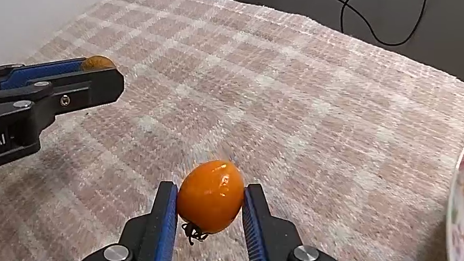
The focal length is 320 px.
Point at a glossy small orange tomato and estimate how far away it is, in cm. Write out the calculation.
Pixel: (211, 195)
Edge pixels: (196, 167), (224, 228)
Span in pixels = sqrt((224 - 196)**2 + (228 - 167)**2) = 67 px
Actual span ~ 2.5 cm
Distance = focal length * actual span / span in pixels = 320 * 2.5 / 67 = 11.9 cm
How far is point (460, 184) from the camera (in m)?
0.120
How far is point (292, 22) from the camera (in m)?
0.283
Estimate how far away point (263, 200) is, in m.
0.106
